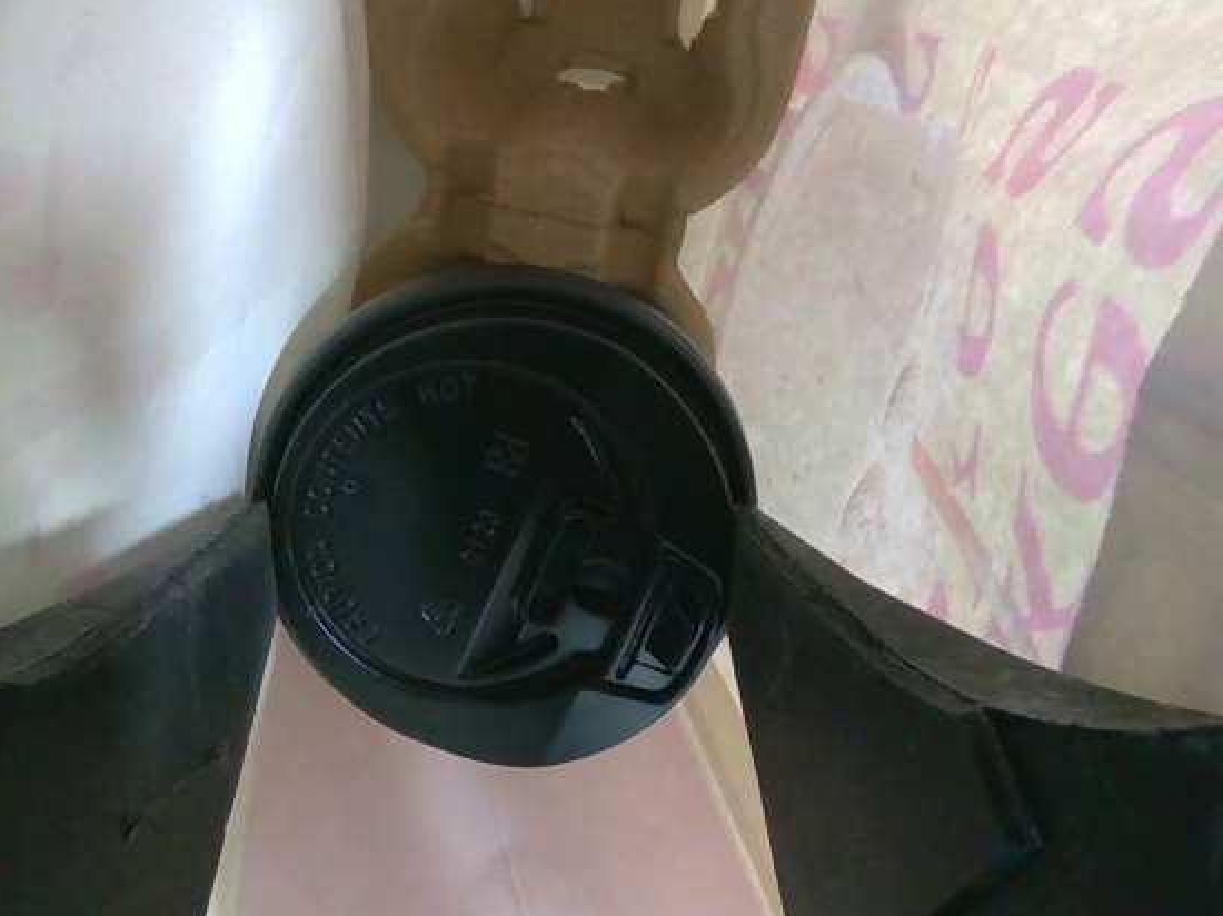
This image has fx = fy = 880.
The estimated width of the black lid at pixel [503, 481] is 8 centimetres.
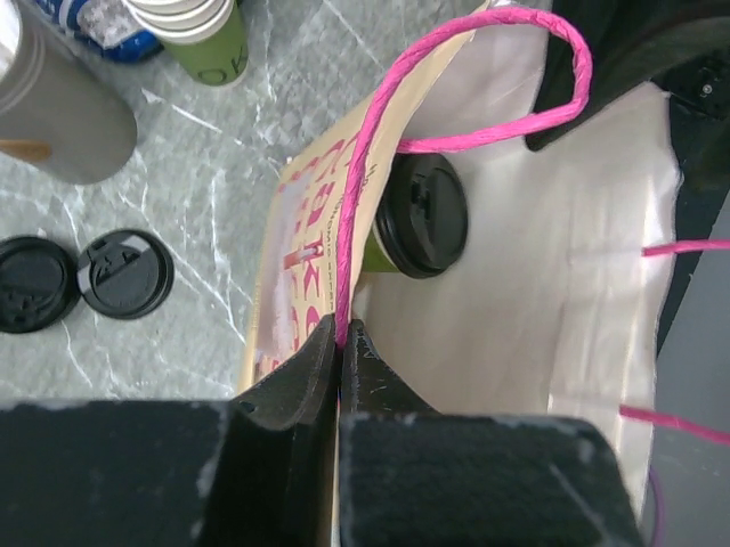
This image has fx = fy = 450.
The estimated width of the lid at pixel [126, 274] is 9 centimetres.
